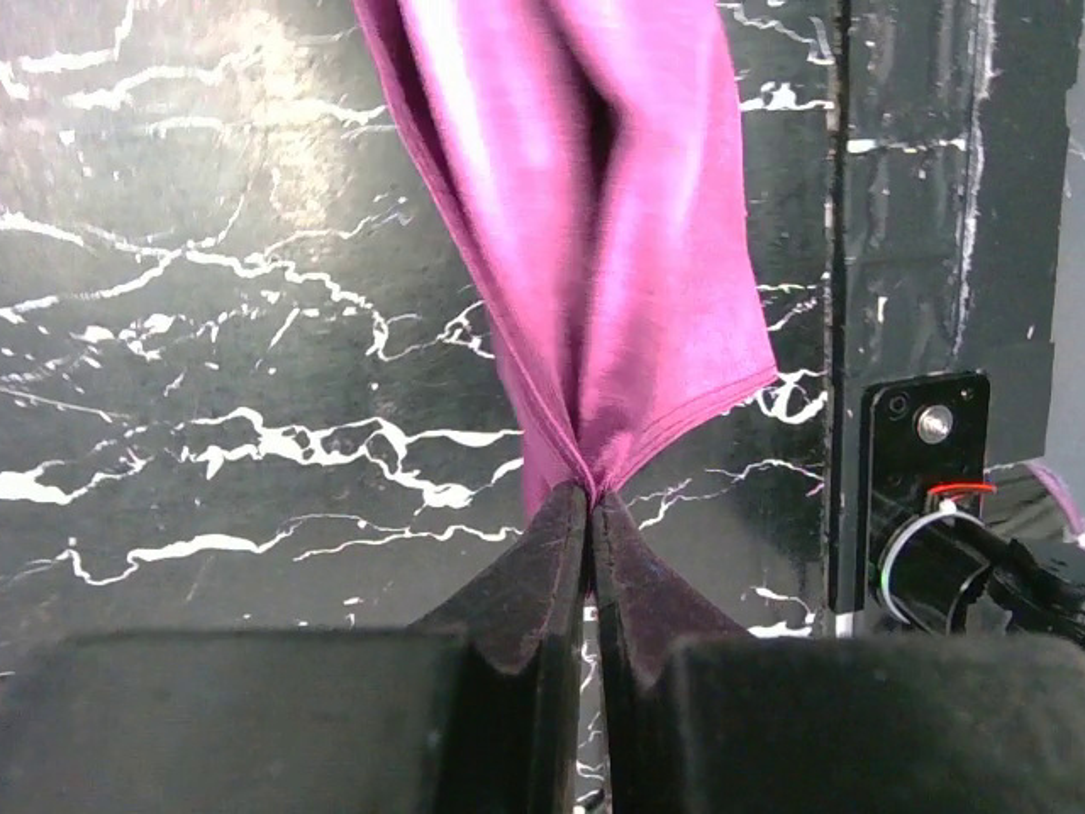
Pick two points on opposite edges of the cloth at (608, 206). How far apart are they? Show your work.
True size ≈ 6.3 cm
Edge pixels: (462, 254), (742, 163)
Size in pixels = √((742 - 462)² + (254 - 163)²) = 294 px
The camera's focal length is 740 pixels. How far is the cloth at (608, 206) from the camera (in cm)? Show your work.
Depth = focal length × true size / size in pixels = 740 × 6.3 / 294 = 15.9 cm
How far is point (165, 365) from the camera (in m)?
0.280
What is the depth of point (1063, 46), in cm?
33.9
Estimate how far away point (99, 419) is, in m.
0.279
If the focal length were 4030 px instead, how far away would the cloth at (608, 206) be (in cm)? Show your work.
Depth = focal length × true size / size in pixels = 4030 × 6.3 / 294 = 86.4 cm
